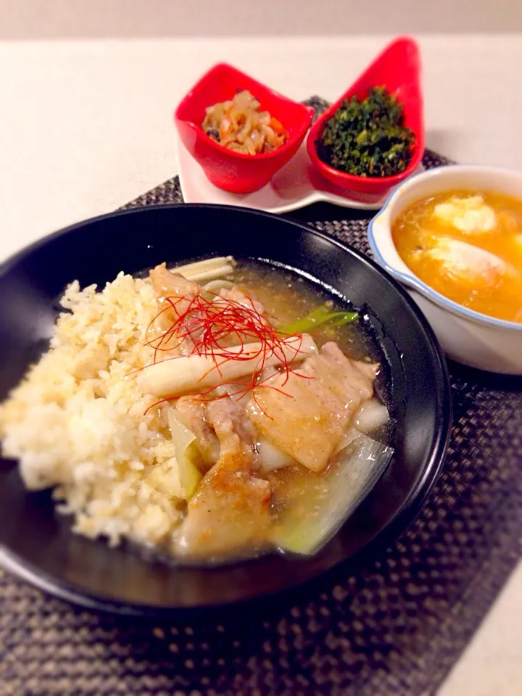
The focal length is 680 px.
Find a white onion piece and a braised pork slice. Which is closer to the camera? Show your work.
White onion piece: pixel (217, 370), depth ≈ 32.2 cm
Braised pork slice: pixel (226, 494), depth ≈ 28.3 cm
Compare the depths: 28.3 < 32.2
Closer to the camera: braised pork slice
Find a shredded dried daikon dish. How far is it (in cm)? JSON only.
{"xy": [243, 125], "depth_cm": 40.8}
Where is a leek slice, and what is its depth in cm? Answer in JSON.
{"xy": [332, 496], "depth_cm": 29.4}
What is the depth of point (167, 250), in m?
0.36
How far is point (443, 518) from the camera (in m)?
0.29
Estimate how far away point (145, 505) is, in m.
0.28
